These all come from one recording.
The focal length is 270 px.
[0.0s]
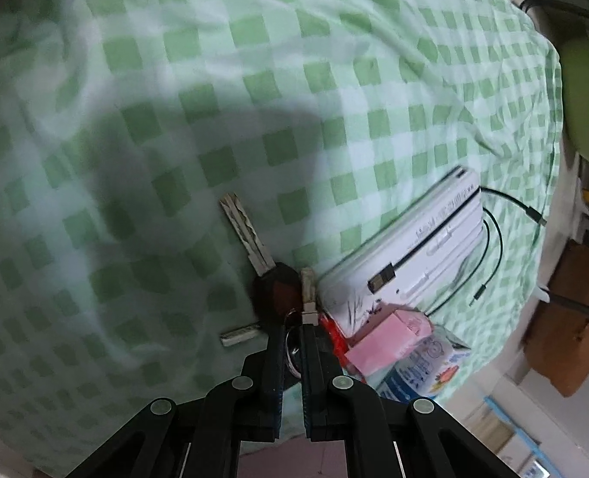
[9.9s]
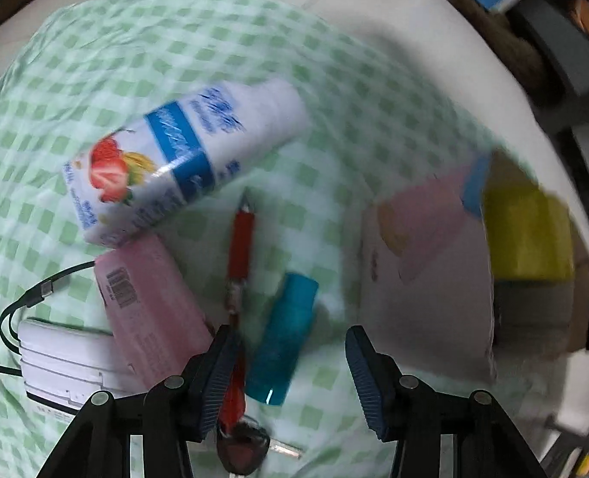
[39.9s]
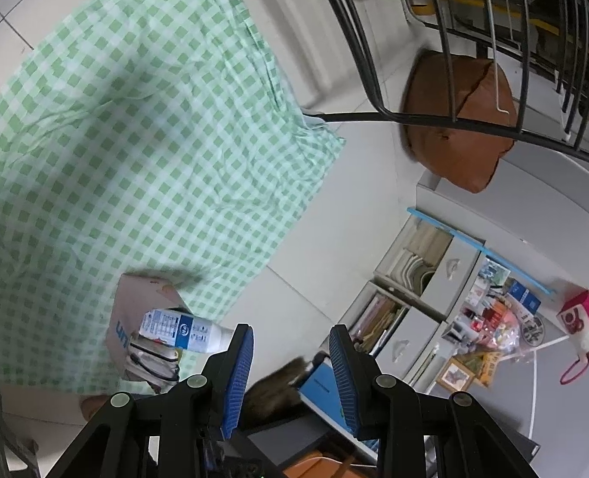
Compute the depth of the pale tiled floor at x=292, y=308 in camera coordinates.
92.1 centimeters.
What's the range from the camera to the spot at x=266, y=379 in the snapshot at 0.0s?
7.4 centimeters.
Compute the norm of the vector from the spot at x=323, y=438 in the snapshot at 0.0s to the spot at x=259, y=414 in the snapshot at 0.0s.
2.0 centimeters.
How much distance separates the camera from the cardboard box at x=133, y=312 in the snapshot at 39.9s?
34.6 centimeters.
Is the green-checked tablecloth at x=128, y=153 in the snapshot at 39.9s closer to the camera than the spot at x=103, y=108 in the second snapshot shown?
Nope.
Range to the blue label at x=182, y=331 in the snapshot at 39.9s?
33.4 centimeters.
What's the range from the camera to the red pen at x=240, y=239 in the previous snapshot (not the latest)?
14.7 centimeters.
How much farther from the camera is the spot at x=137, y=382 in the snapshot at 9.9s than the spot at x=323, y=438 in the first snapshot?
6.3 centimeters.
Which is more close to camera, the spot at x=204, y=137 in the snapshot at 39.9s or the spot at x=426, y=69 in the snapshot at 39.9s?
The spot at x=204, y=137 in the snapshot at 39.9s.
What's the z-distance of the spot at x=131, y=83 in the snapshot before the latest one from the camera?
15.3 centimeters.
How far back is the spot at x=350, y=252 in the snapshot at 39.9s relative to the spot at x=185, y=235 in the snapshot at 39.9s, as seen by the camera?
62.2 centimeters.
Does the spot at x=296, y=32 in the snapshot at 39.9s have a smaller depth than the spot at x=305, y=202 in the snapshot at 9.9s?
Nope.
